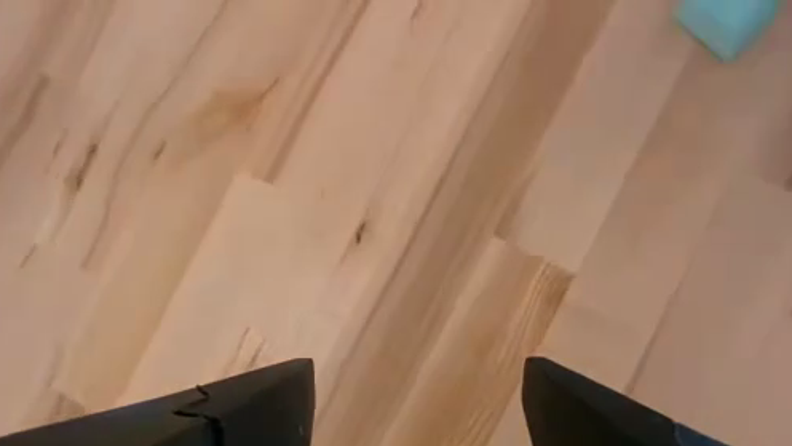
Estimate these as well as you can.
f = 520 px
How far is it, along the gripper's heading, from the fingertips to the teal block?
The gripper's remaining advance to be level with the teal block is 17.5 cm.
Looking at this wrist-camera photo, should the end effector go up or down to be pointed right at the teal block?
For the jaws to point directly at the teal block, the camera frame direction is up.
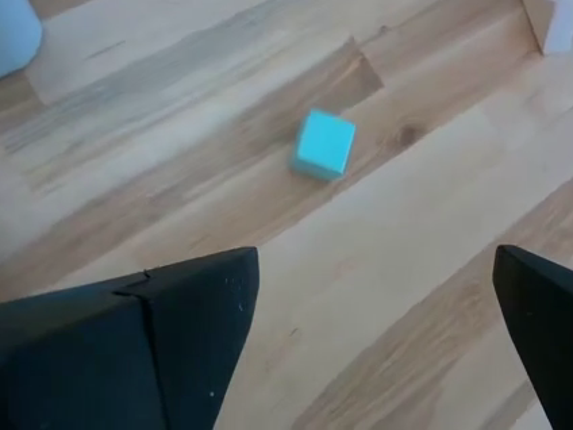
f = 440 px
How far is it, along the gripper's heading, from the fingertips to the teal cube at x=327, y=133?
The gripper's remaining advance to be level with the teal cube at x=327, y=133 is 15.2 cm.
